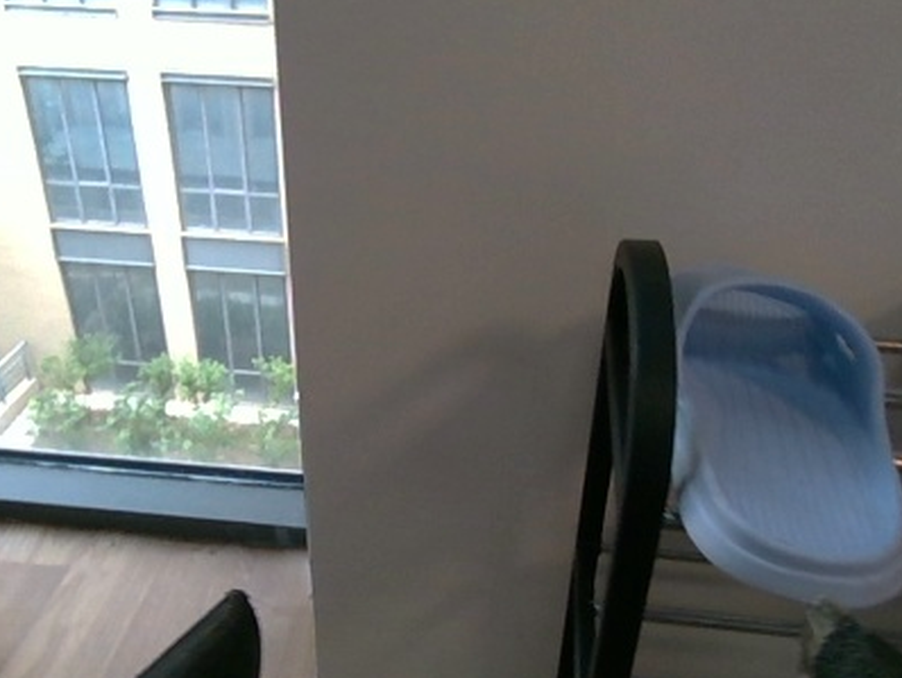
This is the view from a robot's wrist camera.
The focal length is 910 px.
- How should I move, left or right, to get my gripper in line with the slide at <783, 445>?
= right
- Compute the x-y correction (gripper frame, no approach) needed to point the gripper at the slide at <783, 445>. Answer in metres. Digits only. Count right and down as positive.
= 0.129, 0.116
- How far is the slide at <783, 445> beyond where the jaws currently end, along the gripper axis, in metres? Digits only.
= 0.232
